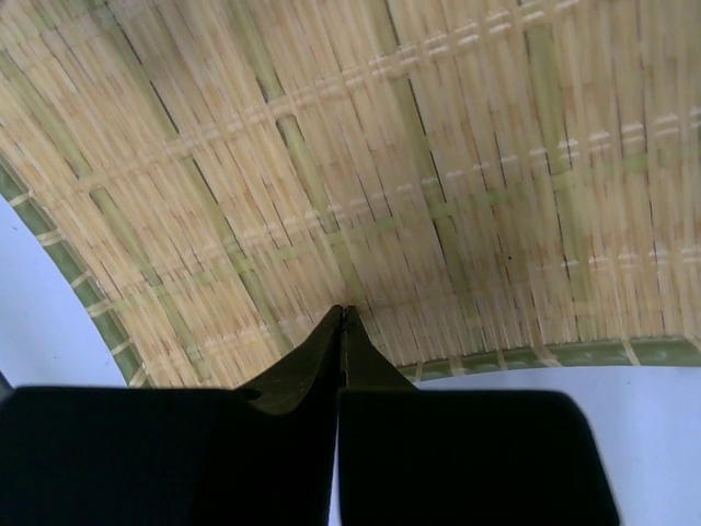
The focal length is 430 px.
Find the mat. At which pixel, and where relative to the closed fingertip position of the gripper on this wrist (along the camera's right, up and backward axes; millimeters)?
[351, 164], offset (3, 47, 22)

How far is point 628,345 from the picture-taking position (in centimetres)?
14.0

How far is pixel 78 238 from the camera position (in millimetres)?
155

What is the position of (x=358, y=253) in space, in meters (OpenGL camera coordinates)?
(-0.001, 0.002, -0.140)

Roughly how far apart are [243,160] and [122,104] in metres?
0.042

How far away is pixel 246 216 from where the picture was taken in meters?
0.139

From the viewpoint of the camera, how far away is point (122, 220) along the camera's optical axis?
0.148m

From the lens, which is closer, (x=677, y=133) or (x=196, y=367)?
(x=677, y=133)

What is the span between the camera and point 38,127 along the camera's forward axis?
13.9 cm

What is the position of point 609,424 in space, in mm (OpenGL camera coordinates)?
(92, -61, -157)

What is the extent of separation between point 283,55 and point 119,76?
0.173 feet

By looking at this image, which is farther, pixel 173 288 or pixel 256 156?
pixel 173 288

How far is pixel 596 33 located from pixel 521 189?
4.2 centimetres

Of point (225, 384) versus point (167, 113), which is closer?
point (167, 113)

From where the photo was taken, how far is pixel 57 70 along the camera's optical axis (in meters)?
0.132

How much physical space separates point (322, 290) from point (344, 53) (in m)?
0.074

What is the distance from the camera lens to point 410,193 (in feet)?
0.421

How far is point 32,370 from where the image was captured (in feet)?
0.623
